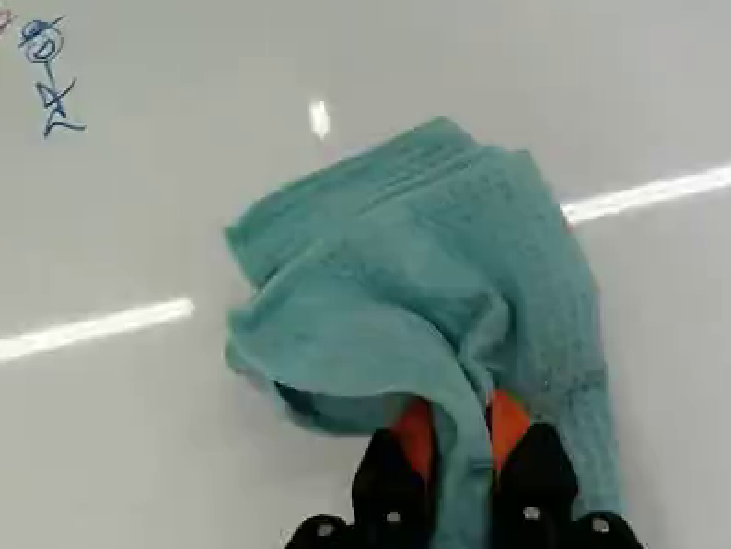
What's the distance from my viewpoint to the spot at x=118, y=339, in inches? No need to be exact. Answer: Estimated at 10 in.
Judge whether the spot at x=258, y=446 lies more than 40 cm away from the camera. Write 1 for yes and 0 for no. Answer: 0
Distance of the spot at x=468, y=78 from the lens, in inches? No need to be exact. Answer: I'd estimate 10 in.
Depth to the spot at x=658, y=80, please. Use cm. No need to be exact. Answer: Around 24 cm.
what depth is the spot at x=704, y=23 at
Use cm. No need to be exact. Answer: About 25 cm from the camera.
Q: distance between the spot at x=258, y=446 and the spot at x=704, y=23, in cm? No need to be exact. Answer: Around 34 cm, point to point.
